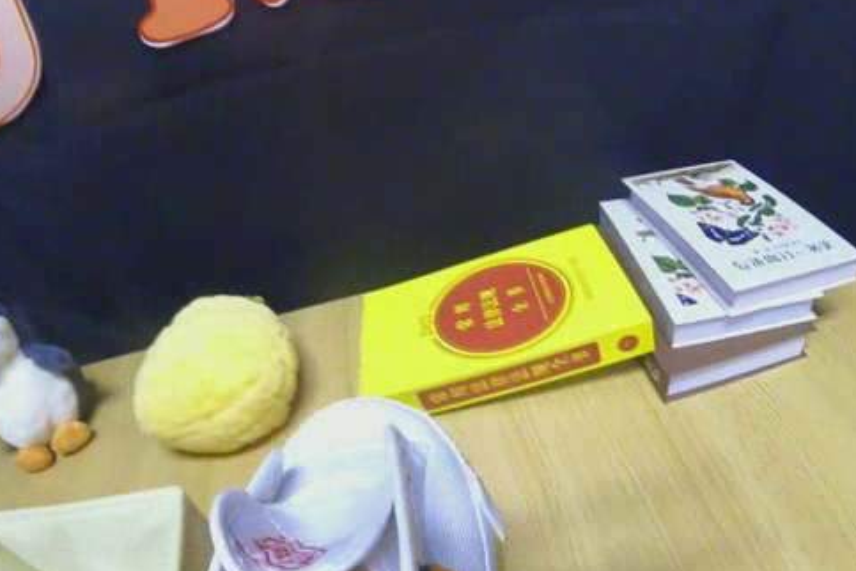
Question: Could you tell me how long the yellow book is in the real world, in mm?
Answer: 256 millimetres

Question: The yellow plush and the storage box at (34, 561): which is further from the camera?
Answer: the yellow plush

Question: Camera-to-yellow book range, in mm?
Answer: 505 millimetres

